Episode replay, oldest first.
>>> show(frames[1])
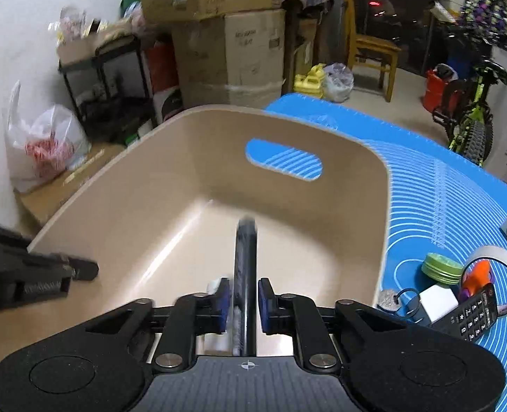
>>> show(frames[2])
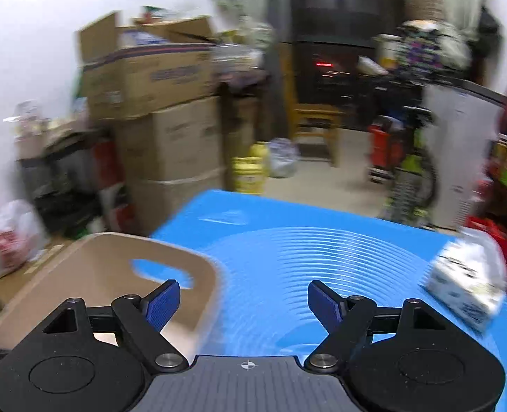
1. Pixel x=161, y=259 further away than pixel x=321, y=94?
no
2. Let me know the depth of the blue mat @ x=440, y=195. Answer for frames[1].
13.2 inches
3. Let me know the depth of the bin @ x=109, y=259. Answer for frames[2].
11.6 inches
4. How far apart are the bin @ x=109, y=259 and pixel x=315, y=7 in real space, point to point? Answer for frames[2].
125.0 inches
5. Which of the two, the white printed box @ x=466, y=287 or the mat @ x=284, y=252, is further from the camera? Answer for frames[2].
the mat
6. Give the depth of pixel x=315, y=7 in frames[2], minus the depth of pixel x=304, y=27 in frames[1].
42.1 inches
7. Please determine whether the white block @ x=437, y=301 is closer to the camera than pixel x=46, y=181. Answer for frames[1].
yes
